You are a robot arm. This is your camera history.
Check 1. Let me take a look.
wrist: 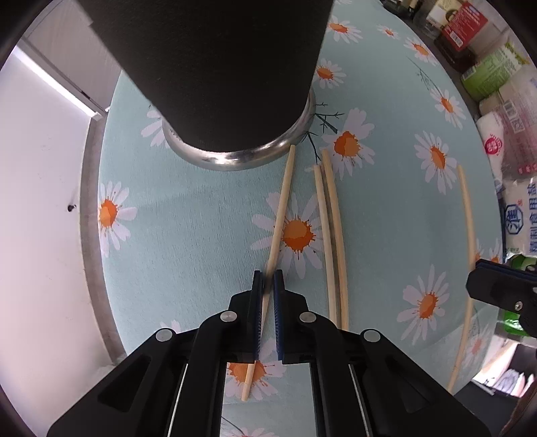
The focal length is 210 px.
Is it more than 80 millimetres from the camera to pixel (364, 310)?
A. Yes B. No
A. Yes
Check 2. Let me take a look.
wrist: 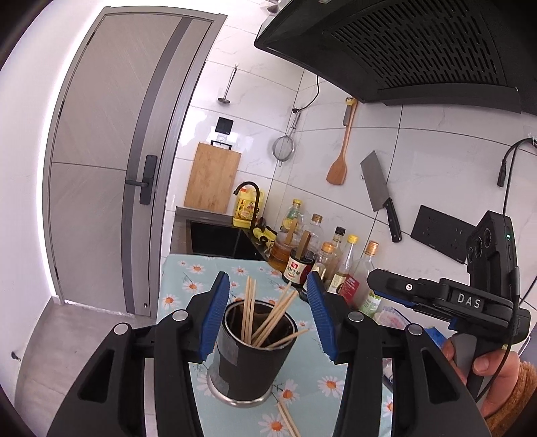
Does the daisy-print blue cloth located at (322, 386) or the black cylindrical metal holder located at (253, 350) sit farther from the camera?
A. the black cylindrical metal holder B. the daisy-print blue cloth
B. the daisy-print blue cloth
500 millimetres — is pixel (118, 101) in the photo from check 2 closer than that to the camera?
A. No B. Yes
A. No
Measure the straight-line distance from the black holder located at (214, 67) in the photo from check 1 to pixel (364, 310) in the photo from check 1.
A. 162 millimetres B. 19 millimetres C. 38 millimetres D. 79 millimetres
A. 162 millimetres
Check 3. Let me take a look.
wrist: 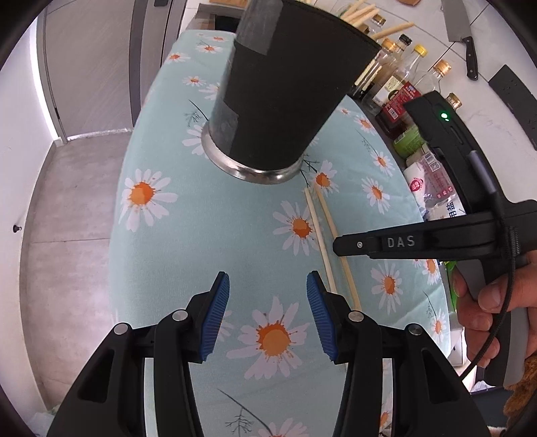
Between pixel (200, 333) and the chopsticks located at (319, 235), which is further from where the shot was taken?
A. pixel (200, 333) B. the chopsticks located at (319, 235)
B. the chopsticks located at (319, 235)
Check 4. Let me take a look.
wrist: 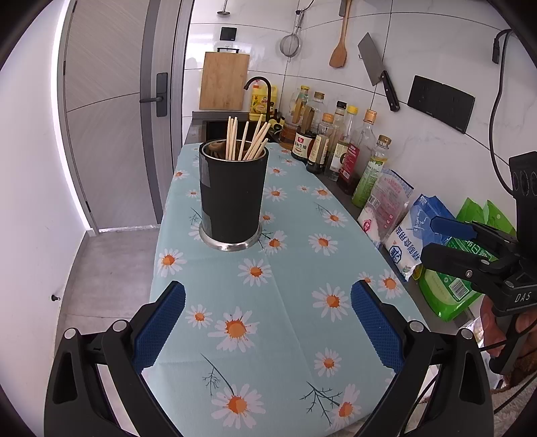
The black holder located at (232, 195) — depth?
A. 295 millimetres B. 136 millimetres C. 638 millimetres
A. 295 millimetres
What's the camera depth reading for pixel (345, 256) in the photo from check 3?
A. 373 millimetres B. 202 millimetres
B. 202 millimetres
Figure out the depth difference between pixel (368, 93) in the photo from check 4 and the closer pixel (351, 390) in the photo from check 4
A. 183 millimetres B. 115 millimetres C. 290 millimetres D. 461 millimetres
C. 290 millimetres
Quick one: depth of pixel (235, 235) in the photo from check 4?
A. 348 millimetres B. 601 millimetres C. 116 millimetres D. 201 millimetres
A. 348 millimetres
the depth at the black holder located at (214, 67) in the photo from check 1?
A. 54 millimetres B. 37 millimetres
A. 54 millimetres
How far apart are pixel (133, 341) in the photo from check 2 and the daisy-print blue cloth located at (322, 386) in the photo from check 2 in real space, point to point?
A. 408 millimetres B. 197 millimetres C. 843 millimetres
A. 408 millimetres
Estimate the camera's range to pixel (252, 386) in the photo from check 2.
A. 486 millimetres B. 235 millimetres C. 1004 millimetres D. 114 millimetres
B. 235 millimetres
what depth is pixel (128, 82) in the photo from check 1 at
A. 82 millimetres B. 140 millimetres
B. 140 millimetres
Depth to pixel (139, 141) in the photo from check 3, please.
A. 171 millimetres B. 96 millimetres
A. 171 millimetres
